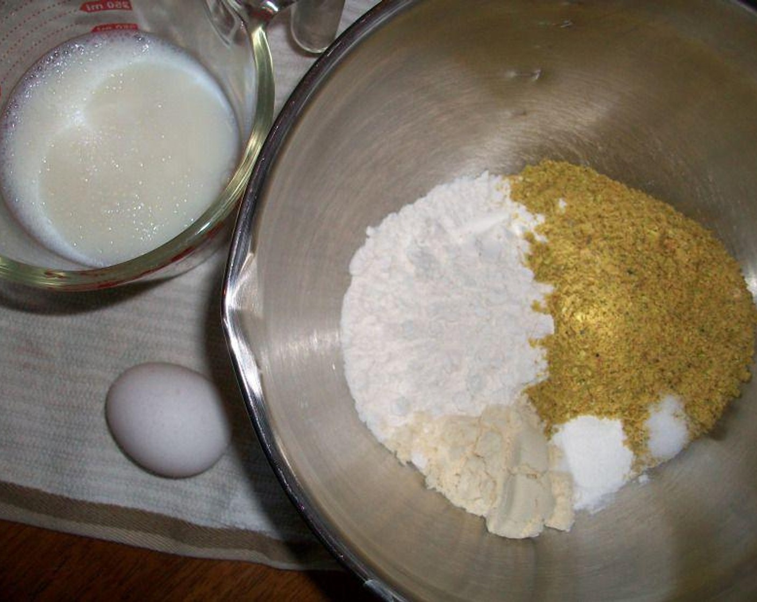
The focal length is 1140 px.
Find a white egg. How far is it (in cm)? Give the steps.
Position in the image: (167, 418)
Opposite edges: (113, 384), (223, 452)
Size in pixels = √((223 − 113)² + (452 − 384)²) = 129 px
Actual size ≈ 5.3 cm
Depth = focal length × actual size ÷ size in pixels = 1140 × 5.3 ÷ 129 = 46.8 cm
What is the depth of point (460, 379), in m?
0.47
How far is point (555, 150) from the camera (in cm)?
50.1
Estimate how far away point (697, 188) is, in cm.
48.2
